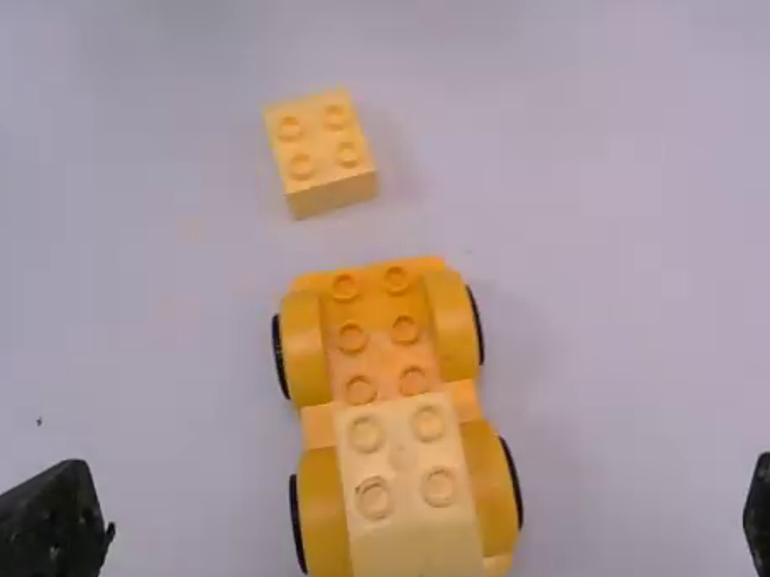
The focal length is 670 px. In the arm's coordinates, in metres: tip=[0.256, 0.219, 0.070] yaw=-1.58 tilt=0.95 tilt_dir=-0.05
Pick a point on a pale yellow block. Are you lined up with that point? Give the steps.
Pale yellow block: pixel (410, 500)
Where the gripper would land if lowered straight down: (408, 539)
Error right in the image ≈ 0.001 m
Error up in the image ≈ 0.009 m
Image right, in the arm's axes = (cos(yaw), sin(yaw)) = (cos(-1.58), sin(-1.58)) = (-0.009, -1.000)
Image up, in the arm's axes = (-sin(yaw), cos(yaw)) = (1.000, -0.009)
Move = error right × image right + error up × image up = 0.001 × (-0.009, -1.000) + 0.009 × (1.000, -0.009) = (0.009, -0.001) m
Goal = tip + move = (0.256, 0.219) + (0.009, -0.001) = (0.265, 0.218) m
Length of the move = √(0.009² + (-0.001)²) = 0.009 m
Lined up (within 0.02 m)? 0.009 < 0.02, so yes
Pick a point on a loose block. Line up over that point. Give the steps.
Loose block: pixel (320, 153)
Where the gripper would land if lowered straight down: (408, 539)
Error right in the image ≈ -0.030 m
Error up in the image ≈ 0.122 m
Image right, in the arm's axes = (cos(yaw), sin(yaw)) = (cos(-1.58), sin(-1.58)) = (-0.009, -1.000)
Image up, in the arm's axes = (-sin(yaw), cos(yaw)) = (1.000, -0.009)
Move = error right × image right + error up × image up = -0.030 × (-0.009, -1.000) + 0.122 × (1.000, -0.009) = (0.122, 0.029) m
Goal = tip + move = (0.256, 0.219) + (0.122, 0.029) = (0.378, 0.248) m
Length of the move = √(0.122² + 0.029²) = 0.125 m
Lined up before moving (within 0.02 m)? 0.125 ≥ 0.02, so no
